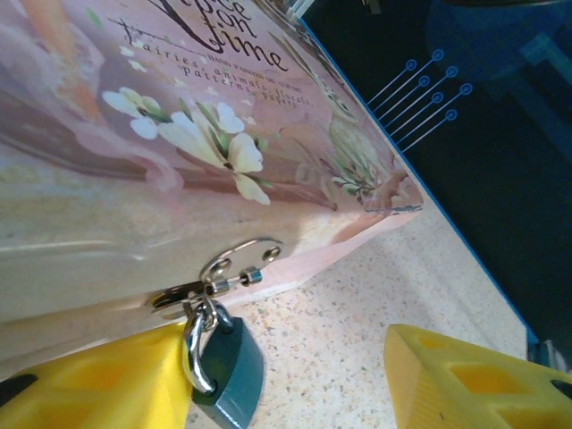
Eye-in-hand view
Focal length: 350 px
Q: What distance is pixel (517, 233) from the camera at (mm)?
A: 528
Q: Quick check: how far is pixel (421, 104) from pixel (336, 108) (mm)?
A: 500
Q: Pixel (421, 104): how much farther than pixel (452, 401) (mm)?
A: 529
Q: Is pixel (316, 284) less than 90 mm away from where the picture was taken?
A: no
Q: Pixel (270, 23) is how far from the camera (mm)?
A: 160
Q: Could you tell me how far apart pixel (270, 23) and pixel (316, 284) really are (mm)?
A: 146
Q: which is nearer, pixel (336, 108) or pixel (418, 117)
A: pixel (336, 108)
